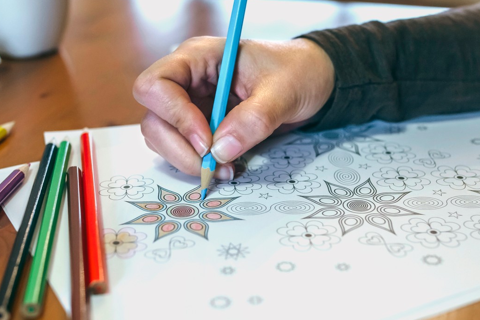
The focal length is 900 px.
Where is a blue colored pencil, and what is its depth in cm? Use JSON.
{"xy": [232, 40], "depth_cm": 50.8}
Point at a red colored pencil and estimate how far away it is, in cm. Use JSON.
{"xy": [92, 219], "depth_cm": 45.4}
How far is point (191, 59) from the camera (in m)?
0.535
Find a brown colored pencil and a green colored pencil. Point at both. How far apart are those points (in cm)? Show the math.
Brown colored pencil: at (78, 286), depth: about 40.9 cm
Green colored pencil: at (46, 236), depth: about 44.3 cm
Offset in the image plane: about 2.9 cm
Depth offset = 44.3 - 40.9 = 3.4 cm
Total distance = sqrt(offset in the image plane^2 + depth offset^2) = sqrt(2.9^2 + 3.4^2) = 4.5 cm
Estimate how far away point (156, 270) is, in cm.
43.7
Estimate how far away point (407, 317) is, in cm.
40.7
